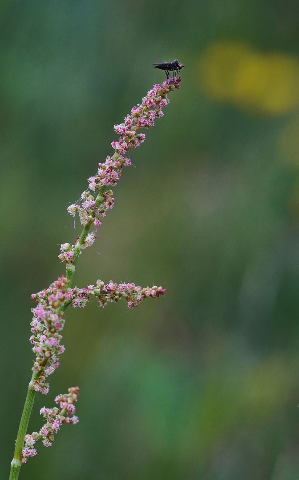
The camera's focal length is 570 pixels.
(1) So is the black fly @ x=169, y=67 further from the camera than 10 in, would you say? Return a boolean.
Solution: False
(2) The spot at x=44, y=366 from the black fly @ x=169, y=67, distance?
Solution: 2.7 in
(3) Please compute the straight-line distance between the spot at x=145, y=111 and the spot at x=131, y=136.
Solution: 0.2 in
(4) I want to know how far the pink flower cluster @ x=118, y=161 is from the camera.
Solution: 4.0 in
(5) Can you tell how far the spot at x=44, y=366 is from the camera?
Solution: 3.9 in
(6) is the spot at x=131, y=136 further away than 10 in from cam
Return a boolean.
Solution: False
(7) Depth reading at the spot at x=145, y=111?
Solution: 4.2 in
